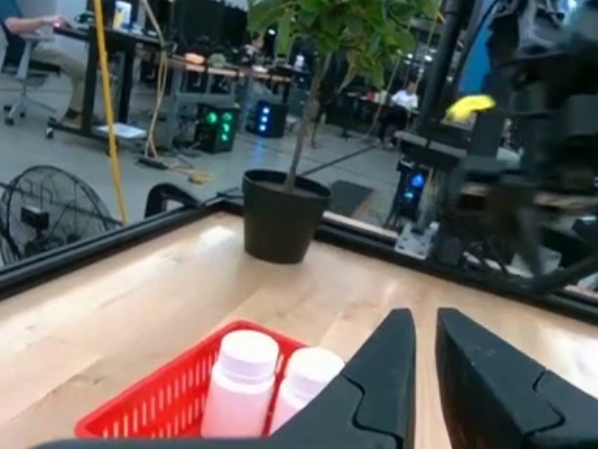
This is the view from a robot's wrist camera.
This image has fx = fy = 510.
> Compute the up-down displacement of the white bottle at pixel (240, 388) from the gripper's pointing axis in the gripper's own frame. Round it. Tell me briefly.
Roughly 13 cm down.
> What is the lateral distance, with direction, from the gripper tips to the white bottle at pixel (240, 388)? Round it. Answer in a sentence.
It's 9 cm to the left.
> How much lateral travel brings the tool tip in line with the round cap at pixel (248, 354)? Round it. Tell me briefly.
9 cm to the left, roughly.
> find the forward offset of the round cap at pixel (248, 354) from the fingertips along the approach axis
Round it. Tell me briefly.
16 cm in the pointing direction.
> Find how much the round cap at pixel (248, 354) is above or below the end effector axis, per the wrist camera. Round it. Answer in a sentence.
Go 12 cm down.
